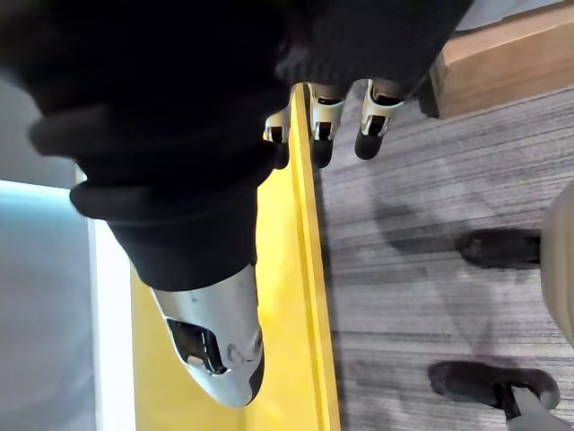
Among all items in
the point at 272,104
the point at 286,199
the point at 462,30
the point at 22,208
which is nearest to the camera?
the point at 272,104

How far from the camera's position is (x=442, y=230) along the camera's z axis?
0.545 metres

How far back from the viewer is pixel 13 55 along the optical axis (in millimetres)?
35

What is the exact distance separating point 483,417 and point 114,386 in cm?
92.7

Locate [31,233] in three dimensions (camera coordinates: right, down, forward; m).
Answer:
(-0.664, 0.019, 0.727)

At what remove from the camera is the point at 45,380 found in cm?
71.5

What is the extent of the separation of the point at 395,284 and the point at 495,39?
0.430 m

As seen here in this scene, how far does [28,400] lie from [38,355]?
110 millimetres

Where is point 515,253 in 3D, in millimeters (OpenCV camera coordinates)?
(421, 49, 485)

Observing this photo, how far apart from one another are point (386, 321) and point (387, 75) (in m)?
0.597

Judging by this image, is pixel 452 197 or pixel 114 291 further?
pixel 114 291

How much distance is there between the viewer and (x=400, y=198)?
58.4cm

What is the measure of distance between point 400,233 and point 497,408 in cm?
34.5

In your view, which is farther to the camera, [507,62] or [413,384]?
[413,384]

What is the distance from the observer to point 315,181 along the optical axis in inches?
26.54

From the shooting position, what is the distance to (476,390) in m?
0.493

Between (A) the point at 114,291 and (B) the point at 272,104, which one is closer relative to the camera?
(B) the point at 272,104

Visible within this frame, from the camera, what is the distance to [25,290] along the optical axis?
2.303 ft

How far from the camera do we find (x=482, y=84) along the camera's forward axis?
41.3 cm

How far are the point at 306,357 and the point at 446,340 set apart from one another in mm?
301

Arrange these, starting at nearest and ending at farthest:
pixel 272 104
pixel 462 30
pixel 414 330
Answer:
pixel 272 104, pixel 462 30, pixel 414 330

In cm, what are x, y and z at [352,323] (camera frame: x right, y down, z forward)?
(16.2, 21.8, 61.0)

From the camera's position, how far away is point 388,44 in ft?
0.192
